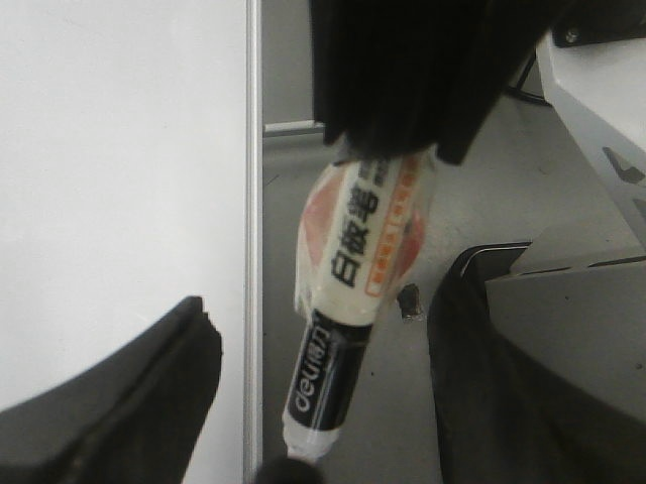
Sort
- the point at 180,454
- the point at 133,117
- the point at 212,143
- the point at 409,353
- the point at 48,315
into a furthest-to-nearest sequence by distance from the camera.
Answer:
1. the point at 409,353
2. the point at 212,143
3. the point at 133,117
4. the point at 48,315
5. the point at 180,454

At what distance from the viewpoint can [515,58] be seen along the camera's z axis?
8.1 cm

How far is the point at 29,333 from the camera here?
26.5 cm

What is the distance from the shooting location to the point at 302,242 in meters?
0.126

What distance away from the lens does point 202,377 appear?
0.362ft

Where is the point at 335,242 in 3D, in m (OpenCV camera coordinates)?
(0.003, 0.005, 0.113)

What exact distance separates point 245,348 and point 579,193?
39.30 inches

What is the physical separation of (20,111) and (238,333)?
0.664 feet

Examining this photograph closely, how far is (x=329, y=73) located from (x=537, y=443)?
0.227 ft

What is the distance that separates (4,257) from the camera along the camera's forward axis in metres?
0.263

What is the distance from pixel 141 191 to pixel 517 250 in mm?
836

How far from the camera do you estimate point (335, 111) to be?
9.8cm

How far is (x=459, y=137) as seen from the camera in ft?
0.311

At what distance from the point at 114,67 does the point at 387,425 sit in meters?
0.905

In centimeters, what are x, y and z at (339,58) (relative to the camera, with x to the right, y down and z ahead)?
(0.3, -2.9, 8.9)

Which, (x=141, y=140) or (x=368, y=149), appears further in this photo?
(x=141, y=140)

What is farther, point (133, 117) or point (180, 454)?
point (133, 117)

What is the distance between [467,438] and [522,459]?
2.2 cm

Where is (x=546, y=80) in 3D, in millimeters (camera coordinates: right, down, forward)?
(158, -99, 354)

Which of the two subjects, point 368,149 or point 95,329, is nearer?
point 368,149

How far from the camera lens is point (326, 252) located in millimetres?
115

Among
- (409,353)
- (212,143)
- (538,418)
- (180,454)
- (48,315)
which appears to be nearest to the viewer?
(538,418)

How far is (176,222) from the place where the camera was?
350 millimetres
